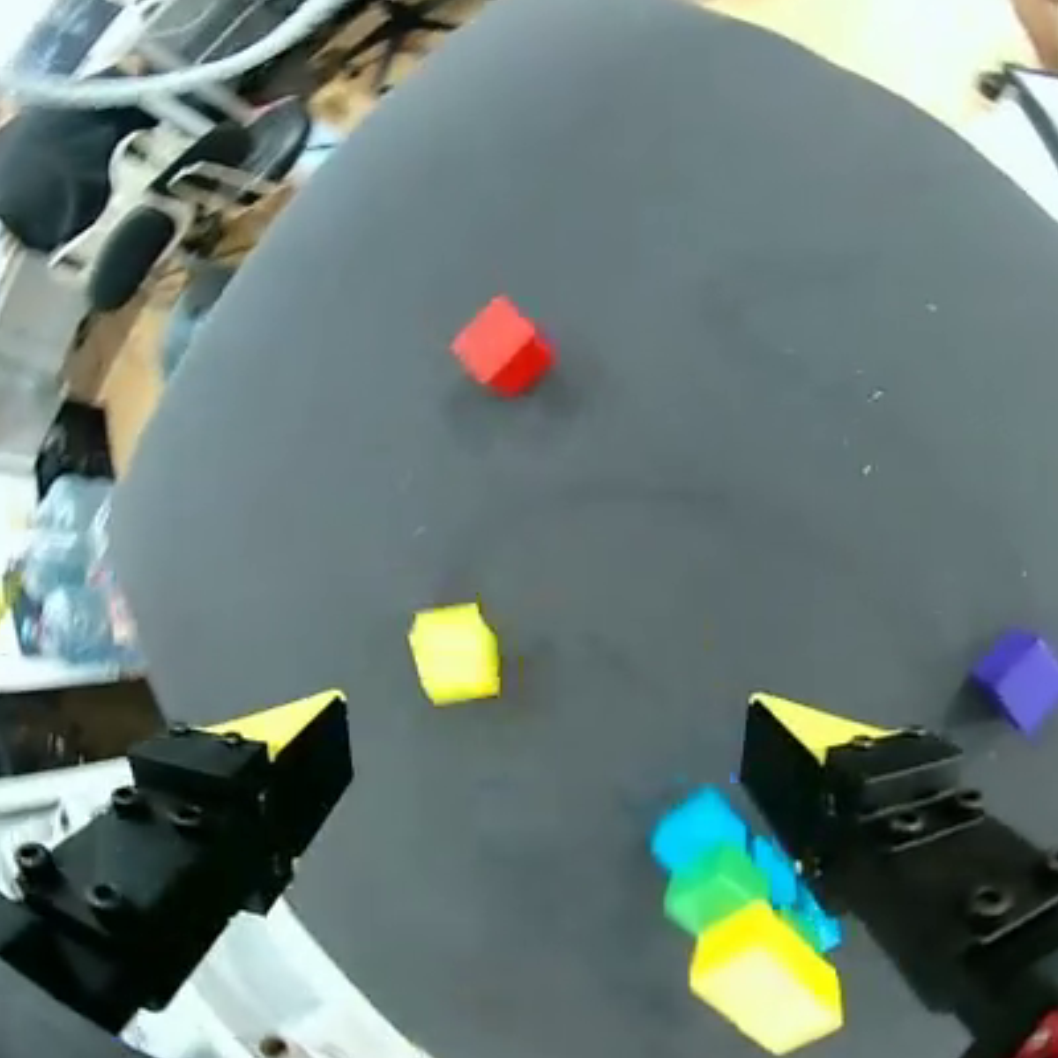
Which way, rightward or leftward in the camera's view, must the green cube at column 710, row 890 be slid to knock into the red cube at column 503, row 353?
a. leftward
b. rightward
a
After flipping this image so left swaps with right, is the purple cube at column 1003, row 673 on the left or right?
a. right
b. left
b
First claim: the red cube at column 503, row 353 is closer to the camera than the green cube at column 710, row 890. Second claim: the green cube at column 710, row 890 is closer to the camera than the red cube at column 503, row 353. Which should be rejected, the first claim or the second claim?
a. the first claim
b. the second claim
a
To make space for a caption beside the blue cube at column 704, row 823, away from the purple cube at column 1003, row 673, should the image be padded on the right or left edge?
a. left
b. right
a
If a push sent the blue cube at column 704, row 823 sliding away from the red cube at column 503, row 353, which direction would it head from the camera's viewpoint, left or right?
a. right
b. left
a
